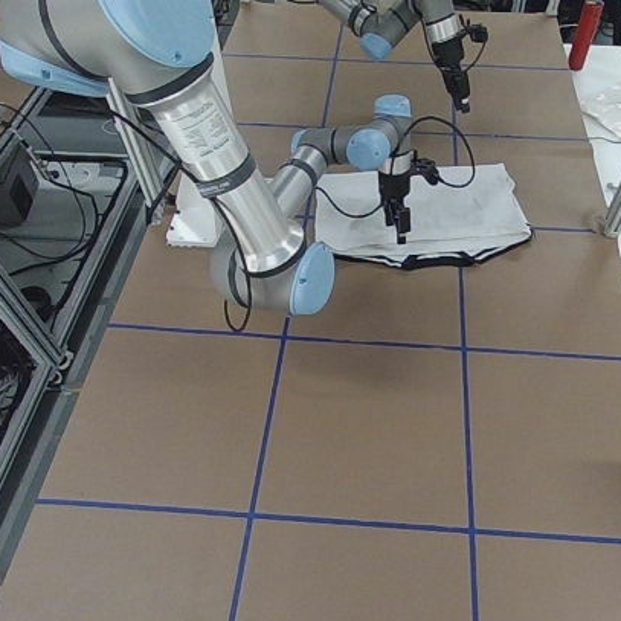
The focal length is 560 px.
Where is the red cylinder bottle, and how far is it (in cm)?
(588, 25), 197.4 cm
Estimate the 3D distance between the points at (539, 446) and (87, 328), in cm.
196.1
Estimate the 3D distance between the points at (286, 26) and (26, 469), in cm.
185.5
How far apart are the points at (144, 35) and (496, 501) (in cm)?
88.9
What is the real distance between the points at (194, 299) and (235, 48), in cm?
116.5
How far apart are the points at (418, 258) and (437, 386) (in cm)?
36.7
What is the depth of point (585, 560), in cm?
98.0
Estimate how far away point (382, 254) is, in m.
1.399
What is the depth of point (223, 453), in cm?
109.2
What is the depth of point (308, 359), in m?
1.223
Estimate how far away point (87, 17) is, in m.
0.575
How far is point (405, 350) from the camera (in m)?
1.237
